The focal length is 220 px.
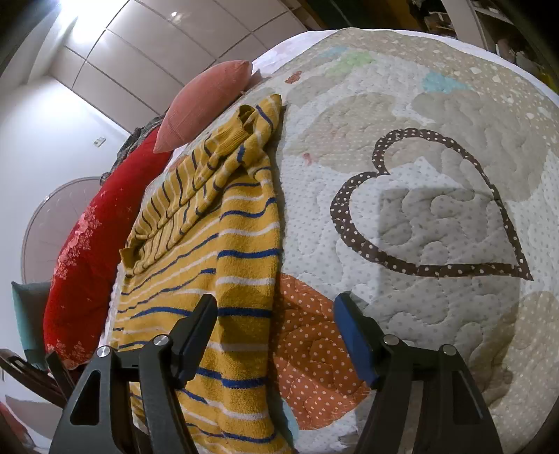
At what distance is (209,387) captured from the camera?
11.4 centimetres

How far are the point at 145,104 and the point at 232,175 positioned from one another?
2320 millimetres

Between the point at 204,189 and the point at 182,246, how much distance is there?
0.080 meters

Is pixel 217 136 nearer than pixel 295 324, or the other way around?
pixel 295 324

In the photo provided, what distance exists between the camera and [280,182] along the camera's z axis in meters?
0.187

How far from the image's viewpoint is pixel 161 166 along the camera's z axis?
0.798 m

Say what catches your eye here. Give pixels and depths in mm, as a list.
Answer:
- quilt [436, 227]: 85 mm

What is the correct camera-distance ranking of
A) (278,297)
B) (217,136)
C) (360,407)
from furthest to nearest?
1. (217,136)
2. (278,297)
3. (360,407)

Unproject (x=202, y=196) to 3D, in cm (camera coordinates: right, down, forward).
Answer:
(-9.5, -6.0, 26.6)

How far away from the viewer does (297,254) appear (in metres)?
0.138

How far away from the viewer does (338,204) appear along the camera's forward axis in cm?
13.4

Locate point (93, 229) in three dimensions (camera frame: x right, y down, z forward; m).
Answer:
(-0.566, -0.038, 0.494)

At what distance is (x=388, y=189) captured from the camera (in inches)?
4.39

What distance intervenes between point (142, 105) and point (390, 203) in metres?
2.481

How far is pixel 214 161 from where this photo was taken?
0.856 feet

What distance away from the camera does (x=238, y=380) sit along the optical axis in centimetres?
10.2

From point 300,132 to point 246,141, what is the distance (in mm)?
58
